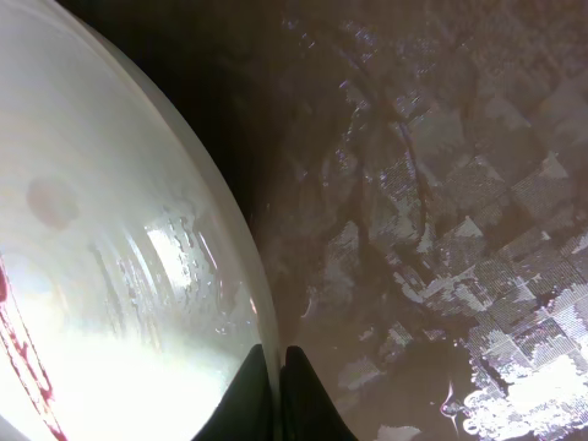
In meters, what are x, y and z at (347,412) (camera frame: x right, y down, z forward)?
(0.018, 0.065, 0.136)

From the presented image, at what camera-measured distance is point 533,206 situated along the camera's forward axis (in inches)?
4.36

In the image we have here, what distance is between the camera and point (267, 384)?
75mm

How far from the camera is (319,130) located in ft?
0.371

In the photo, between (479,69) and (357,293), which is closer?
(479,69)

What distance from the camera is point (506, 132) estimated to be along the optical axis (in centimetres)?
10.7

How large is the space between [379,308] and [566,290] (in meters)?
0.052

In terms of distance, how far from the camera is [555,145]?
10.6cm

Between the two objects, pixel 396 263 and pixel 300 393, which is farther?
pixel 396 263

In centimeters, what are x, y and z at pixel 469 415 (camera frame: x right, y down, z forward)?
(5.6, 6.3, 12.9)

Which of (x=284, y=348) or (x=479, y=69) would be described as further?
(x=284, y=348)

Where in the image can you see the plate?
[71, 270]

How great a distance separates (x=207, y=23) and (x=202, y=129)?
0.096 feet

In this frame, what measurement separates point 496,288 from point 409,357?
0.111 feet

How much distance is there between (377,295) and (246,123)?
0.215 ft

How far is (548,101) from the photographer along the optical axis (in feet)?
0.340

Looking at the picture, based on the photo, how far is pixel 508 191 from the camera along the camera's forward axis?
0.362 feet

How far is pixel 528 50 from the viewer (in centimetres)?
10.1
